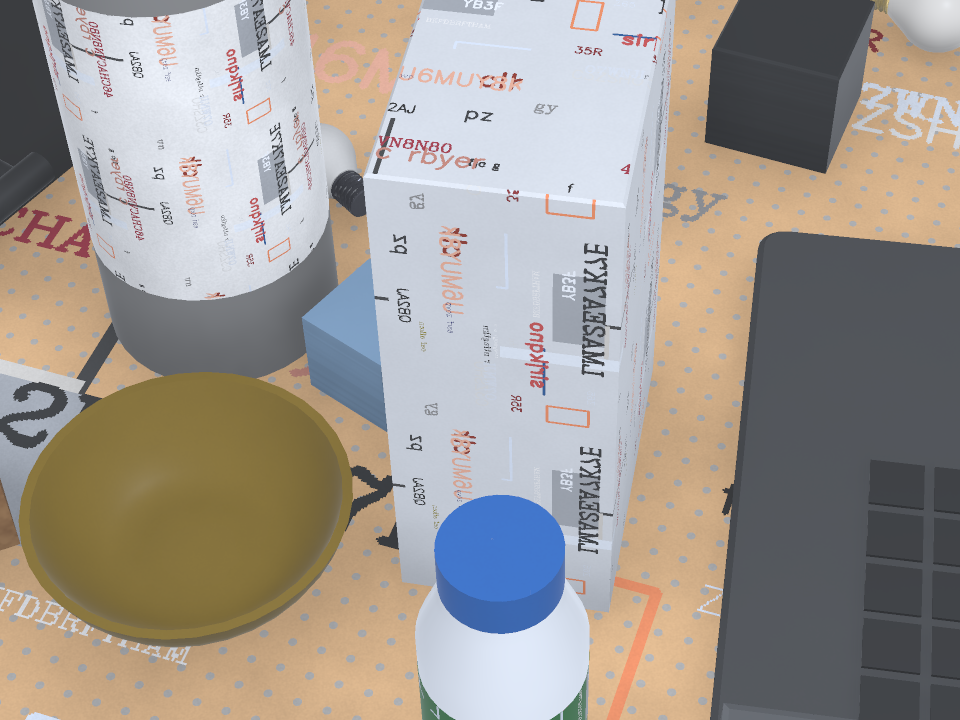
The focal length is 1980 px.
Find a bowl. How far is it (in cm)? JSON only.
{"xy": [186, 508], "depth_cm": 59.8}
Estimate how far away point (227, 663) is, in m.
0.566
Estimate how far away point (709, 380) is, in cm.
63.1
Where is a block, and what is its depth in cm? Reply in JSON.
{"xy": [788, 78], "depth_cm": 66.7}
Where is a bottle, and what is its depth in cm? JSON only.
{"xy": [502, 619], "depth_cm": 44.7}
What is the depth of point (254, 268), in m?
0.601
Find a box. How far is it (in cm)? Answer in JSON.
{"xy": [521, 265], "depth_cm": 47.1}
